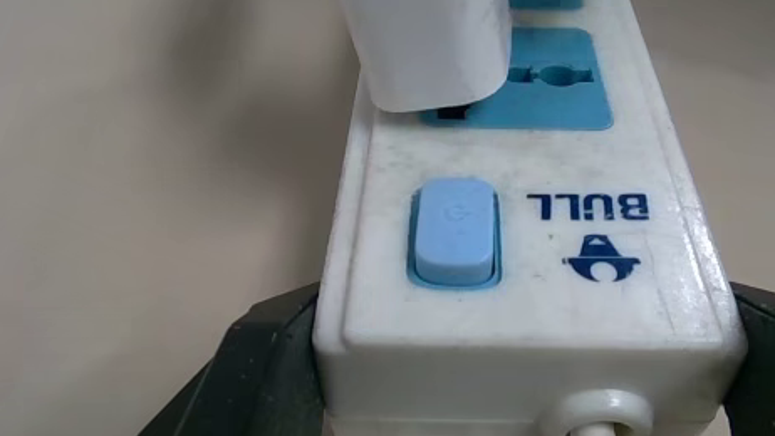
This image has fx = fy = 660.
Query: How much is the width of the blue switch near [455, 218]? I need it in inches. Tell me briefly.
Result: It measures about 0.5 in.
